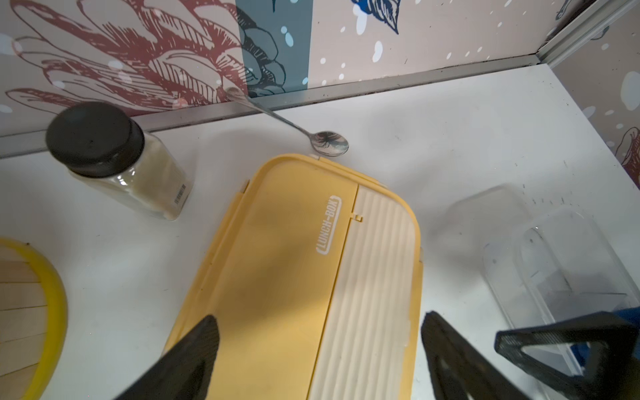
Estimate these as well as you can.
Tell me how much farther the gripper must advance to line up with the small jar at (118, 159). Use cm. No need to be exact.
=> Still 7 centimeters.
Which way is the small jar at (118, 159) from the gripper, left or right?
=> Going by the photo, left.
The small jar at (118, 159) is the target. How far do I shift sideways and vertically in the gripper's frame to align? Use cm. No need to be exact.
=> The gripper should go 12 centimeters left and 5 centimeters up.
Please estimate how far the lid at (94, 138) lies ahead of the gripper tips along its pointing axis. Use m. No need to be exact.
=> Looks like 0.07 meters.
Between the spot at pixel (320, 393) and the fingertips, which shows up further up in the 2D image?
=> The fingertips are further up in the 2D image.
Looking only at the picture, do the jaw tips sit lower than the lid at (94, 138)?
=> Yes.
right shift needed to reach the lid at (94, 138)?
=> no
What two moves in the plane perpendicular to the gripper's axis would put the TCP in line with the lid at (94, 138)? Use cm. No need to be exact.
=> To line the gripper up with the lid at (94, 138) in its own frame, it should move 13 centimeters left and 6 centimeters up.
